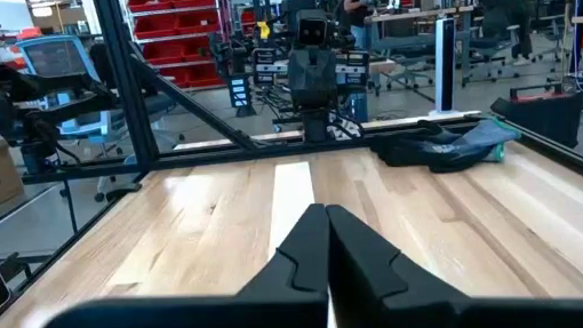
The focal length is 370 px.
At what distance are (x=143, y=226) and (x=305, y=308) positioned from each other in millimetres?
544

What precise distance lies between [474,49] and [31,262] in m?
4.13

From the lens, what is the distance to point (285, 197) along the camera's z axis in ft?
1.86

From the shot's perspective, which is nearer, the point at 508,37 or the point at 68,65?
the point at 68,65

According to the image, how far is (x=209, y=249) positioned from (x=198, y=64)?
2527 mm

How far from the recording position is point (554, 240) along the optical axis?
1.249ft

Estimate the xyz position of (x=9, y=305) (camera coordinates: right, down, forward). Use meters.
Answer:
(-0.299, 0.151, 0.395)

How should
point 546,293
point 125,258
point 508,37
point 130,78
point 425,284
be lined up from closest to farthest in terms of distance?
1. point 425,284
2. point 546,293
3. point 125,258
4. point 130,78
5. point 508,37

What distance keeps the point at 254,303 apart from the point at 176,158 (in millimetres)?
787

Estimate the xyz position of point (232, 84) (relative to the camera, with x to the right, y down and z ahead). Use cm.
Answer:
(-41.7, -56.8, 264.1)

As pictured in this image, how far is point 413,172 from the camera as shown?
1.960 feet

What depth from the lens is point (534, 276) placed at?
0.34 meters

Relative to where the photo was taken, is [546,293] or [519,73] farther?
[519,73]

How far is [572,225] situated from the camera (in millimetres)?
403

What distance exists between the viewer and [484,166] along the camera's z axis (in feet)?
1.91

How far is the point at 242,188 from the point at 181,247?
0.587 ft

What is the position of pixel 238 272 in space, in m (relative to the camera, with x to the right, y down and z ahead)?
(-0.057, 0.117, 0.400)

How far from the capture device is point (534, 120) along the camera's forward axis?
6.977 feet

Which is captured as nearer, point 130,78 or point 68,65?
point 130,78

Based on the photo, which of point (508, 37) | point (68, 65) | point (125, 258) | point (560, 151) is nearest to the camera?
point (125, 258)

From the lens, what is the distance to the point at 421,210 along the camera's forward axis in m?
0.47

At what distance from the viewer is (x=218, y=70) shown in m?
2.67

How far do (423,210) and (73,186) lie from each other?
0.69 m
